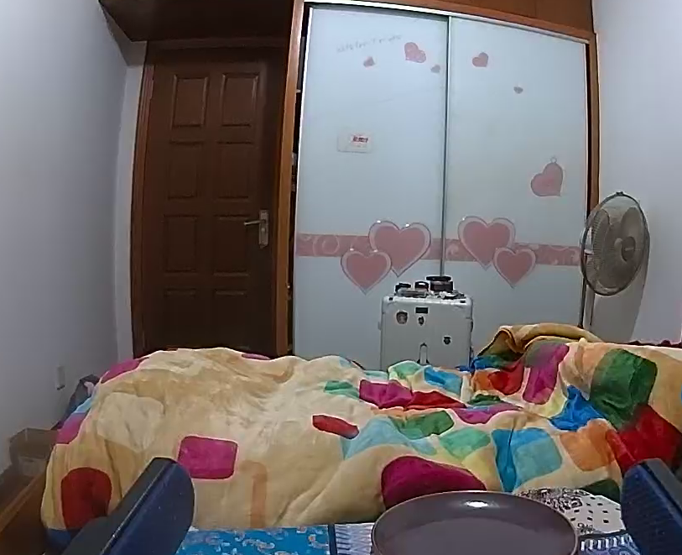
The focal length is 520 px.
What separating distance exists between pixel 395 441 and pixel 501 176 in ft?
6.201

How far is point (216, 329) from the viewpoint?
2.875 meters

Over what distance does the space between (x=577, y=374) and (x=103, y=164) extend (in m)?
2.510

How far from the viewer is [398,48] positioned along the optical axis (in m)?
2.286

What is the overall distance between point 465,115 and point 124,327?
2192mm

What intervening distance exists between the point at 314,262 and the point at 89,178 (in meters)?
1.244

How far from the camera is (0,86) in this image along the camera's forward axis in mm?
1416

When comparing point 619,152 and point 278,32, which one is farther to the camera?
point 278,32

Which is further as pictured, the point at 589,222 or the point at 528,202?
the point at 528,202

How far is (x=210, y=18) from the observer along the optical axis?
2.498 metres

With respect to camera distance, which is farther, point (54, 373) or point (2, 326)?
point (54, 373)

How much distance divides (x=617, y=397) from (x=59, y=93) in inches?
90.34

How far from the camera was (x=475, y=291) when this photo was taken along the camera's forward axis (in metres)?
2.353

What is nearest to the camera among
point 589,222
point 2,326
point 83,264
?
point 2,326

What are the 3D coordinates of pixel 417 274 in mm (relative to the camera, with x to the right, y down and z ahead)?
(348, -13, 2345)

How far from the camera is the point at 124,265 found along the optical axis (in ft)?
9.237

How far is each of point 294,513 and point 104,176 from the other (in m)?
2.454

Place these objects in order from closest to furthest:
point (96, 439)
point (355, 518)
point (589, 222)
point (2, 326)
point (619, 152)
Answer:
point (355, 518) < point (96, 439) < point (2, 326) < point (589, 222) < point (619, 152)

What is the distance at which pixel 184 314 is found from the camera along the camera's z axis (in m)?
2.867

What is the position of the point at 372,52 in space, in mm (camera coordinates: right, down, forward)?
(122, -1066, 2282)

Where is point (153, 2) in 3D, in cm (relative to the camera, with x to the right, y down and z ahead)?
(-98.5, -139.6, 223.6)

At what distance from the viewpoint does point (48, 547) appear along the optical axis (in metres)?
0.645

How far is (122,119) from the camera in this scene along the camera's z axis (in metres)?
2.765
